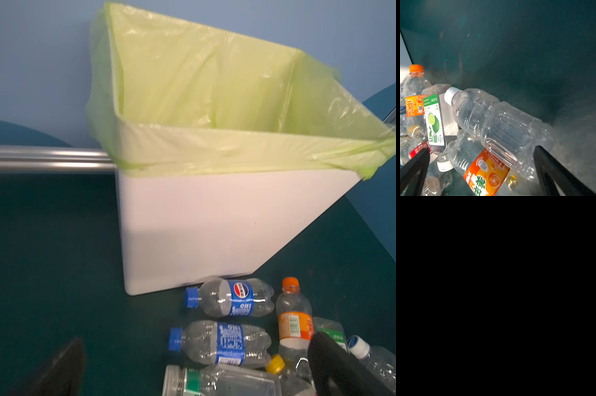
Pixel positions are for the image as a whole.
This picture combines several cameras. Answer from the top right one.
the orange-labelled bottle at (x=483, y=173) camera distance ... 14 cm
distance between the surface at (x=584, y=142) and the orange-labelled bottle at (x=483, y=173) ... 12 cm
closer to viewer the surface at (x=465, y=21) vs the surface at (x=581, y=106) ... the surface at (x=581, y=106)
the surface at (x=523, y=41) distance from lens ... 16 cm
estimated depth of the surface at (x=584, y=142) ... 15 cm
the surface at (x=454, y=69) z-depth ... 22 cm
